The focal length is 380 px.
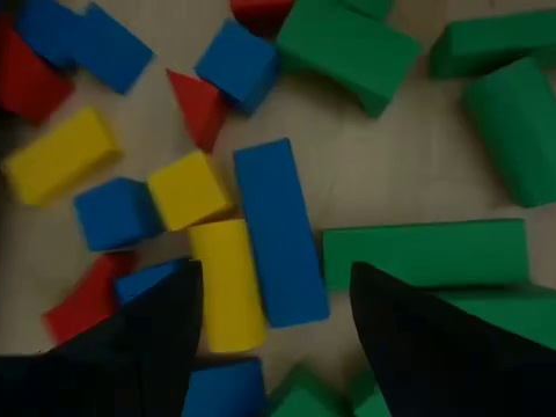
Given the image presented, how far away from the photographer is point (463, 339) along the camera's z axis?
2.56 inches

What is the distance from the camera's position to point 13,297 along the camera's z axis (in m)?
0.210

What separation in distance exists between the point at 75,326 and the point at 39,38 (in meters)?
0.154

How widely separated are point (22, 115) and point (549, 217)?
0.277 meters

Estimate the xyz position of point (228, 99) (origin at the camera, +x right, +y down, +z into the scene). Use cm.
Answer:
(-2.5, -5.5, 18.6)

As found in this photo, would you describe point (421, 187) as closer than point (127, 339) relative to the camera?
No

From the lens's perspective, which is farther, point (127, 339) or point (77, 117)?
point (77, 117)

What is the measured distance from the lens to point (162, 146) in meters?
0.207

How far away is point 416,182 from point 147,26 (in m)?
0.173

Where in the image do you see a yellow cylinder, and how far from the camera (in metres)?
(226, 284), 0.171 metres

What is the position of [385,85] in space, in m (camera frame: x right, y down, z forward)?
(0.047, -0.054, 0.170)

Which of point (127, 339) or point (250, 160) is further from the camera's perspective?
point (250, 160)

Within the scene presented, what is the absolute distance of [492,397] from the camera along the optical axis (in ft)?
0.189

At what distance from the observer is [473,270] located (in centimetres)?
17.7

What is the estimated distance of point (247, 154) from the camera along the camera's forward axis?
18.8 centimetres

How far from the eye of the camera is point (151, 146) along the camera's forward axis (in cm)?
20.7

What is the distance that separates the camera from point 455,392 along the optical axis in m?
0.065

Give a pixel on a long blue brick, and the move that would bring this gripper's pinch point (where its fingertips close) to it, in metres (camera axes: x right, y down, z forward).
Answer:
[277,232], offset (-0.002, -0.008, 0.075)

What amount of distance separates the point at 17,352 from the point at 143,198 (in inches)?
4.95
